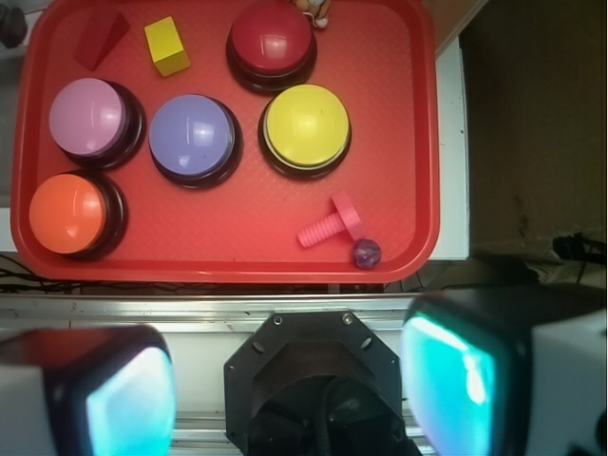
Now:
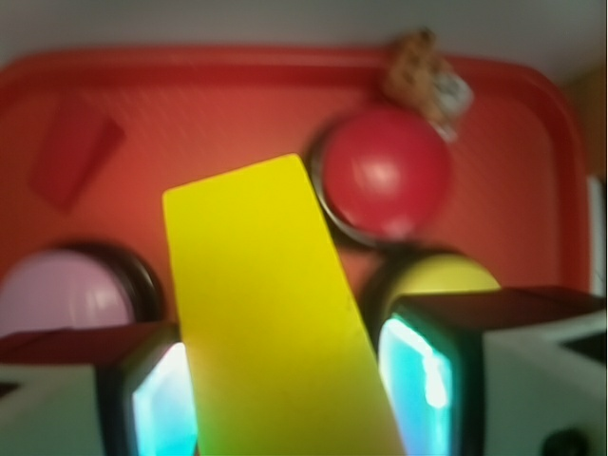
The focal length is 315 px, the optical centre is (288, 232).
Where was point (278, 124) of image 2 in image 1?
[217, 19]
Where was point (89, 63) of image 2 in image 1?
out of view
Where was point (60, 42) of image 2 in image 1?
out of view
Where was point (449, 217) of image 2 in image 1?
[323, 72]
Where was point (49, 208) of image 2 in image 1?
[83, 66]
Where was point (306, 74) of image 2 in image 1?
out of view
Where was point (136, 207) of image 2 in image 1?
[131, 64]
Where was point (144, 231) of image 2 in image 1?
[135, 77]
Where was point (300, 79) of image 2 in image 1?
out of view
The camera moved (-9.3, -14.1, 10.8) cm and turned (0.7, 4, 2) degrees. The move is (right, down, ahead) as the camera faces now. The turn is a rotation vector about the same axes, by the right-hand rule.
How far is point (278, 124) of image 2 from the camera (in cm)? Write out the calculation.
Same point in image 1: (217, 19)
Lens distortion: too large to triangulate
Depth by eye ≈ 18.9 cm
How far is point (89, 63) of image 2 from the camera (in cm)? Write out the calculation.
Same point in image 1: out of view, so can't triangulate
Depth by eye ≈ 16.8 cm
